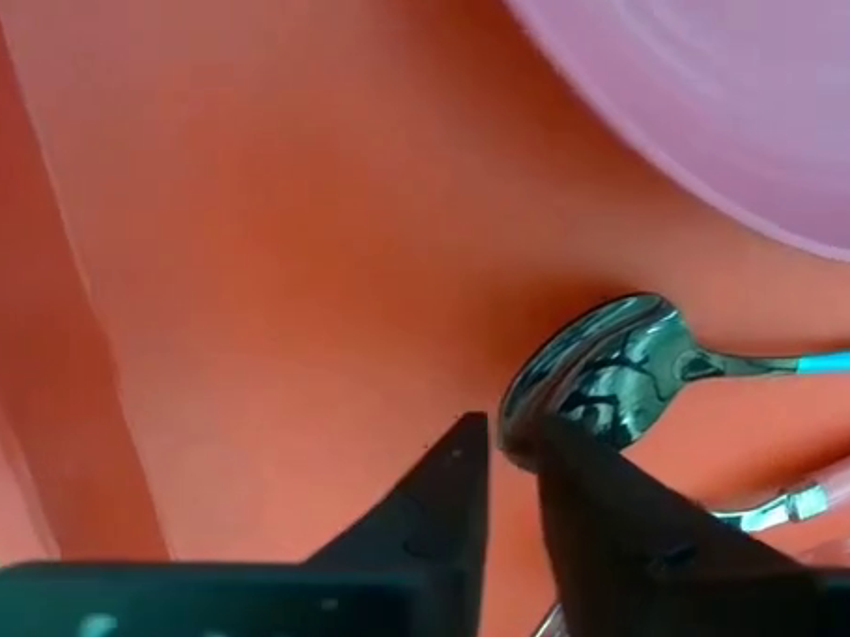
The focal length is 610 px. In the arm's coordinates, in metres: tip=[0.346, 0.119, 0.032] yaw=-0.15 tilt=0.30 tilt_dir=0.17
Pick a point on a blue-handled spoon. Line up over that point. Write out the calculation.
Blue-handled spoon: at (604, 376)
Where the gripper would land: (493, 420)
Error right in the picture ~ 0.024 m
Error up in the picture ~ 0.007 m
Picture right, in the arm's axes = (cos(yaw), sin(yaw)) = (cos(-0.15), sin(-0.15)) = (0.989, -0.149)
Picture up, in the arm's axes = (-sin(yaw), cos(yaw)) = (0.149, 0.989)
Move = error right * picture right + error up * picture up = 0.024 * (0.989, -0.149) + 0.007 * (0.149, 0.989) = (0.025, 0.003) m
New position = tip + move = (0.346, 0.119) + (0.025, 0.003) = (0.371, 0.122) m
Length of the move = sqrt(0.025**2 + 0.003**2) = 0.025 m
Lined up before moving (within 0.02 m)? 0.025 >= 0.02, so no
